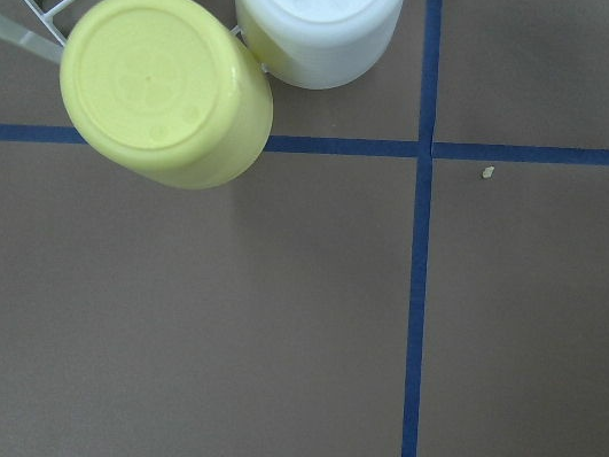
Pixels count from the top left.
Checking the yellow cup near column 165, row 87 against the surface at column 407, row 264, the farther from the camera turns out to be the surface at column 407, row 264.
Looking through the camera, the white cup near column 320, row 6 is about 17.0 cm away.
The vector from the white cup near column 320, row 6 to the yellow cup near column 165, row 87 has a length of 5.6 cm.
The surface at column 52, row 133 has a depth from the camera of 32.4 cm.
